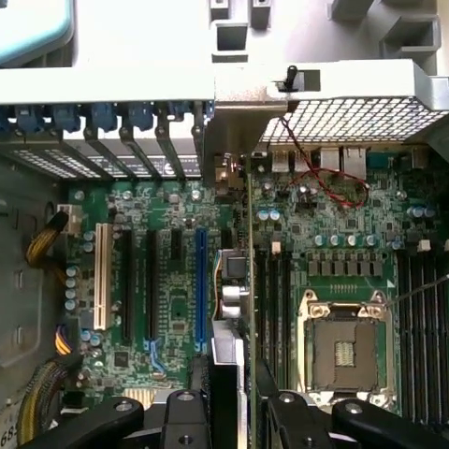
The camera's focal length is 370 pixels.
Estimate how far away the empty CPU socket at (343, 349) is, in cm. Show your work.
Real span ≈ 7.4 cm
Opposite edges: (299, 349), (392, 349)
Apparent span = 392 - 299 = 93 px
Depth = focal length · real span / apparent span = 370 · 7.4 / 93 = 29.4 cm
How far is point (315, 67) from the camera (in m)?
0.16
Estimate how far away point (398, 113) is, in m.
0.21
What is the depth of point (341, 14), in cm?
32.5
